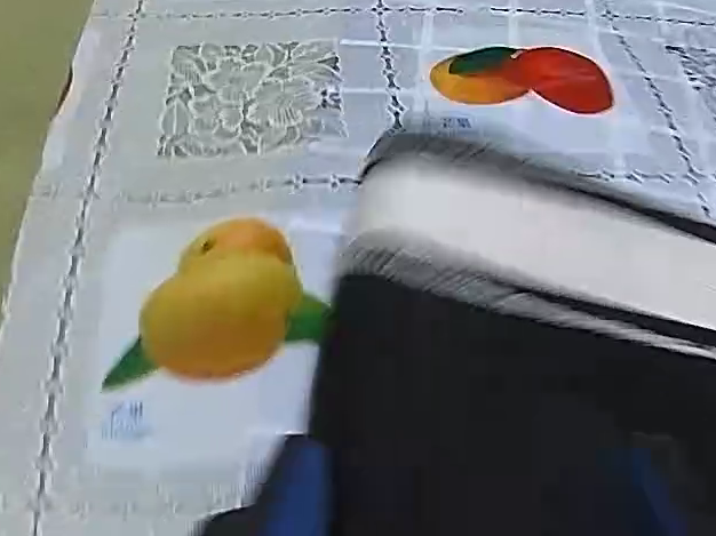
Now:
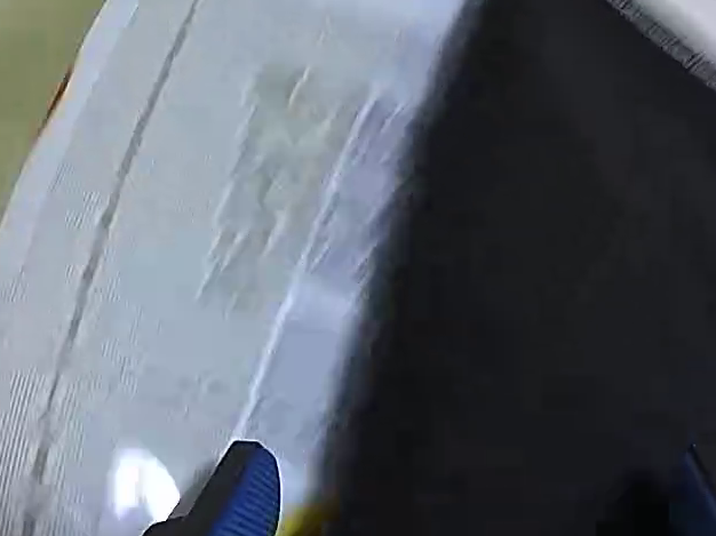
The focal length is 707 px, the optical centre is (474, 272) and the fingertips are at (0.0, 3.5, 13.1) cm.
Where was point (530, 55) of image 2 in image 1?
[391, 425]
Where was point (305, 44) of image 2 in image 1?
[152, 533]
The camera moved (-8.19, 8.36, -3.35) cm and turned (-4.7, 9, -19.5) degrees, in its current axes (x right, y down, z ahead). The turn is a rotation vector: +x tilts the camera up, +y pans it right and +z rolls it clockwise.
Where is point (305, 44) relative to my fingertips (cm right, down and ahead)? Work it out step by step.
Match in image 1: (152, 533)
Lens distortion: too large to triangulate
Depth ≈ 18.7 cm
Right of the camera ≈ -4.7 cm
Down from the camera ≈ -6.4 cm
Offset = (right, down, depth) − fingertips = (-4.7, -6.4, 18.7) − (0.0, 3.5, 13.1) = (-4.7, -9.9, 5.6) cm
Between the fingers? no
